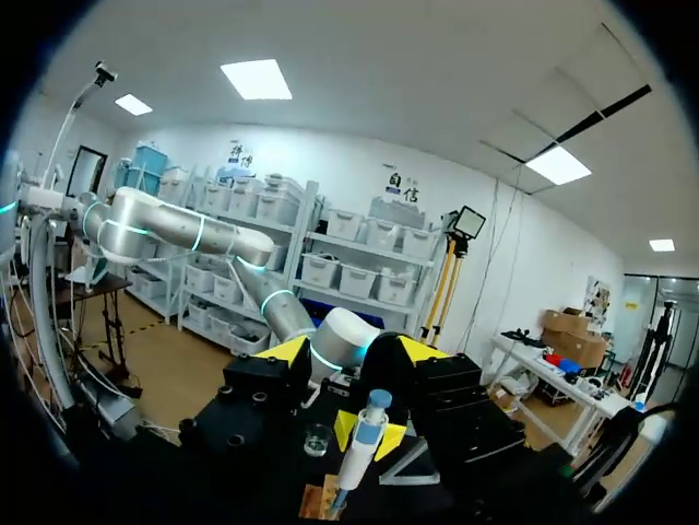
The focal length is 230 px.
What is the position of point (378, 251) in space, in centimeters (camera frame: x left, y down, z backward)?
(-19.4, -3.8, -185.5)

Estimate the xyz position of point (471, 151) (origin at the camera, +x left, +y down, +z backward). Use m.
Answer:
(-1.243, -1.106, -2.047)

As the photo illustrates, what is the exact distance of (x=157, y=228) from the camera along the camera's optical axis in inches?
15.88

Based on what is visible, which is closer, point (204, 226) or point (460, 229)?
point (204, 226)

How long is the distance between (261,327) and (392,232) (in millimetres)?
1525

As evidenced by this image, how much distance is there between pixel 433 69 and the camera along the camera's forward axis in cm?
114.8

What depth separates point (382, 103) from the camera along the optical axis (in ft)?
5.683

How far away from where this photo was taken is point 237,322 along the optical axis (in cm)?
203.3

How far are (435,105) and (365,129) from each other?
35.79 inches

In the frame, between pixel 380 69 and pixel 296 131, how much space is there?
144.8cm

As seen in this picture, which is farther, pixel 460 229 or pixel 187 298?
pixel 187 298

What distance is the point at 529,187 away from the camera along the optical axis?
2.226 meters

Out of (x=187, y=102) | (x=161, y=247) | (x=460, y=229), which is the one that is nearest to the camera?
(x=460, y=229)

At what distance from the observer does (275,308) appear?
1.636 ft

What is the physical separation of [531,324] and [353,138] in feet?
11.020

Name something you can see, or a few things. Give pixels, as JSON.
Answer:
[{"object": "pipette", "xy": [365, 438]}]

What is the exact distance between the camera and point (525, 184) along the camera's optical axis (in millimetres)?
2192

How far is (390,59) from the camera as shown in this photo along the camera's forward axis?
116.5 centimetres
